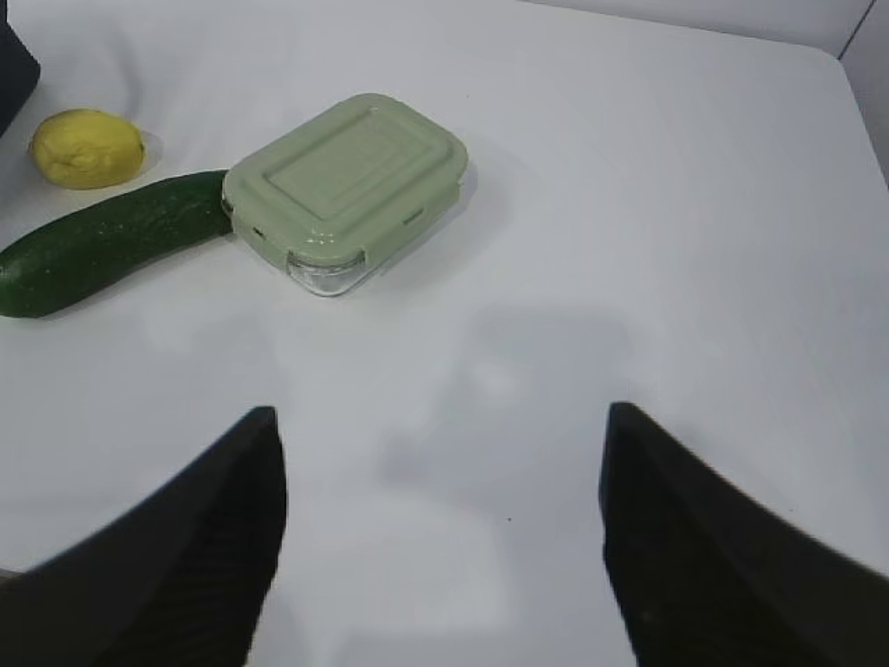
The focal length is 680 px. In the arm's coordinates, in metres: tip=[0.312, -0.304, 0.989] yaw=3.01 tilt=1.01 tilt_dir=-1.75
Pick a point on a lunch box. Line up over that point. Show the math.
Lunch box: at (347, 188)
Going straight down, the gripper lands at: (396, 643)
Offset right in the image ~ -0.035 m
Offset up in the image ~ 0.234 m
Image right, in the arm's axes = (cos(yaw), sin(yaw)) = (cos(3.01), sin(3.01)) = (-0.991, 0.131)
Image up, in the arm's axes = (-sin(yaw), cos(yaw)) = (-0.131, -0.991)
Move = offset right * image right + offset up * image up = -0.035 * (-0.991, 0.131) + 0.234 * (-0.131, -0.991) = (0.004, -0.236) m
Target = tip + move = (0.312, -0.304) + (0.004, -0.236) = (0.316, -0.540) m
Distance to move = sqrt(0.004**2 + (-0.236)**2) = 0.236 m
Lined up to begin with (within 0.02 m)? 0.236 >= 0.02, so no
